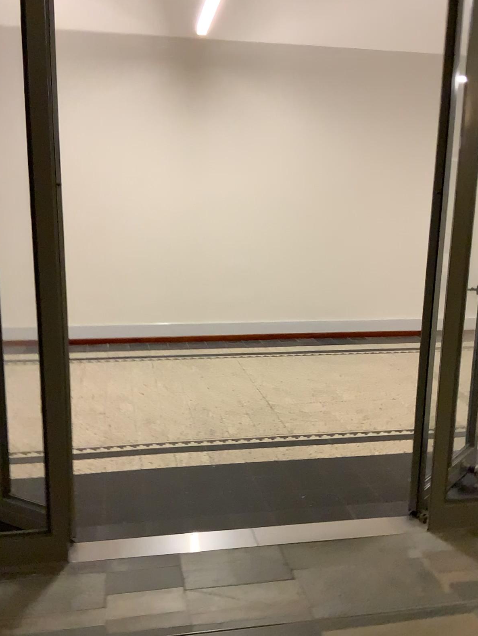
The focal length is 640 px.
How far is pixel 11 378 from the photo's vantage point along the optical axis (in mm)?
3513

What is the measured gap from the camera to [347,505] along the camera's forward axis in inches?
127

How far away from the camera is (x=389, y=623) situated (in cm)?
234

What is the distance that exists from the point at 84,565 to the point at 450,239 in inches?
82.4

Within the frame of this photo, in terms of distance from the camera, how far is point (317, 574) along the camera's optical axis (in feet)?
8.64

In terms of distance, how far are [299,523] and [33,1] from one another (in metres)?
2.50

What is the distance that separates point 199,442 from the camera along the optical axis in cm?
398

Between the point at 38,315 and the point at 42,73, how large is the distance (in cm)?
91

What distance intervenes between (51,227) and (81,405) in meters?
2.25

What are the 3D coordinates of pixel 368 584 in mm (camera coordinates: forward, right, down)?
(2575, 525, 1078)

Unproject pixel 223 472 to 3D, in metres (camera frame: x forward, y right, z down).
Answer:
(3.58, -0.09, 0.86)

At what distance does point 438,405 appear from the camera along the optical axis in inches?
114

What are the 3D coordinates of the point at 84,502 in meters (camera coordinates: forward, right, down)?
(3.16, -0.76, 0.91)

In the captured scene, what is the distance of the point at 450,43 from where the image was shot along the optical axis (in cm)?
270

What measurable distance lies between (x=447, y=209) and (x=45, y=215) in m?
1.69

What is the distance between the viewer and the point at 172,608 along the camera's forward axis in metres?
2.38

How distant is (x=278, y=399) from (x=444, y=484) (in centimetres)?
193

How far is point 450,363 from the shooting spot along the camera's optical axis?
2.92 meters
